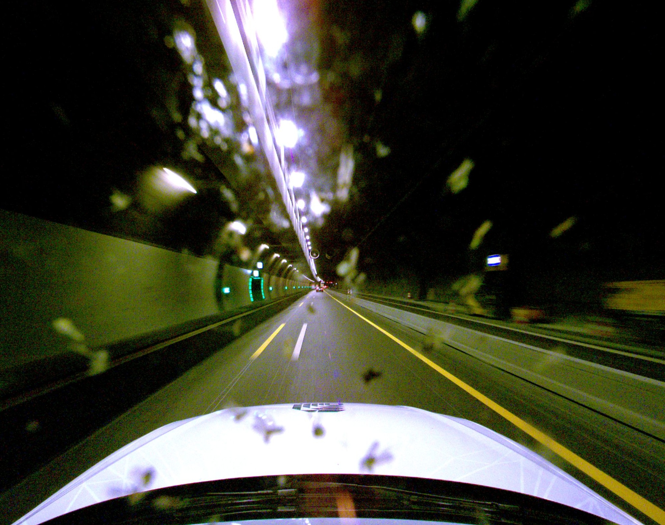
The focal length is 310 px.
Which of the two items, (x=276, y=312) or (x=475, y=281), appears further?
(x=276, y=312)

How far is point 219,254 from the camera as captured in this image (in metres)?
17.9

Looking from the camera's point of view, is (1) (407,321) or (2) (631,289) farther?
(1) (407,321)

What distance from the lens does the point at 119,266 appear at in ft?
30.0

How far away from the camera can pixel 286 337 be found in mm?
8969

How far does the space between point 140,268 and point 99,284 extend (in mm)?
2034

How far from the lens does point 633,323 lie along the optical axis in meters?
8.59

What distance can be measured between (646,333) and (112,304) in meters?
14.5

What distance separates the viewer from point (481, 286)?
49.3 feet

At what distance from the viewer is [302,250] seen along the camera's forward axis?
32.5 m

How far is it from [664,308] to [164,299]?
50.2 feet

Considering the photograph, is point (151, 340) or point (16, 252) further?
point (151, 340)

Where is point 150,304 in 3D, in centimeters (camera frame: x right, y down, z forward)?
(-667, 149, 1087)

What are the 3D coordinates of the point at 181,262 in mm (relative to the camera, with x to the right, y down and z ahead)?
(-6730, -18, 13402)

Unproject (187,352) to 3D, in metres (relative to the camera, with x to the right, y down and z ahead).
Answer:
(-3.44, 2.10, 6.98)

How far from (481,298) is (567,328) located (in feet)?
14.0

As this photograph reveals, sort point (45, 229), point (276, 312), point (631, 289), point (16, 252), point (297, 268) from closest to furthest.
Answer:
point (16, 252), point (45, 229), point (631, 289), point (276, 312), point (297, 268)

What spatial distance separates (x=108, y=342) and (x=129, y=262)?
271cm

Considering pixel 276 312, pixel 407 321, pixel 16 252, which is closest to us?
pixel 16 252

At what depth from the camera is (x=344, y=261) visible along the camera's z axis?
73.8 meters

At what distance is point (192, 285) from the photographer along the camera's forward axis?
14856 mm

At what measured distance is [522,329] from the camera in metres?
10.7

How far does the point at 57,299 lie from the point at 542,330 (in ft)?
44.6
